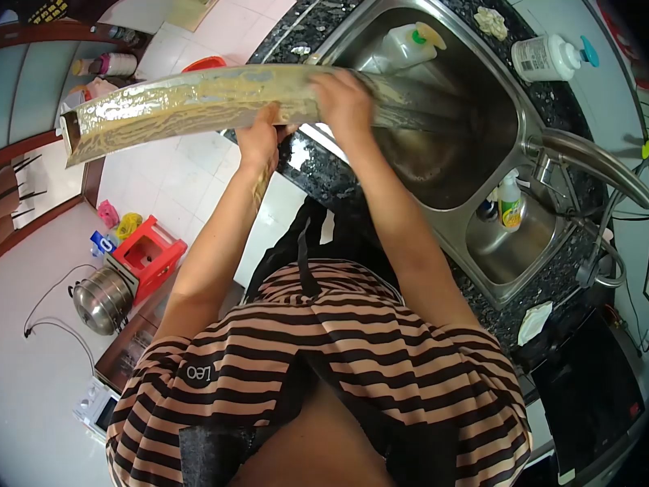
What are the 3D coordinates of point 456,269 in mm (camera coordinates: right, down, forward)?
(310, 60, 522)

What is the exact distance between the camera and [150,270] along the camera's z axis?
118.4 cm

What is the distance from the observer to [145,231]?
130.6 cm

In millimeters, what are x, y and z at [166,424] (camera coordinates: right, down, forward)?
(-120, 142, 126)

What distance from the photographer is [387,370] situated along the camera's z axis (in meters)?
0.174

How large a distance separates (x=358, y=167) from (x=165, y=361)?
363mm

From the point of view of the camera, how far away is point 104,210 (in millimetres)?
1416

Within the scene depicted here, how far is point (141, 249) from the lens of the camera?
1512 millimetres

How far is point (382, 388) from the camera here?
0.530 feet

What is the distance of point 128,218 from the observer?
136.3 cm

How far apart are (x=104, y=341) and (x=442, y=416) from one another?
1.536 metres

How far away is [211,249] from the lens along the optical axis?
0.313 meters

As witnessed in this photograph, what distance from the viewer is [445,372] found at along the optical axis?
0.164 m

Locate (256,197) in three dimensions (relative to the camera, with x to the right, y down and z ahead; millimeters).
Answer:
(-99, -68, 350)

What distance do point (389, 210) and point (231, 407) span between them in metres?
0.319
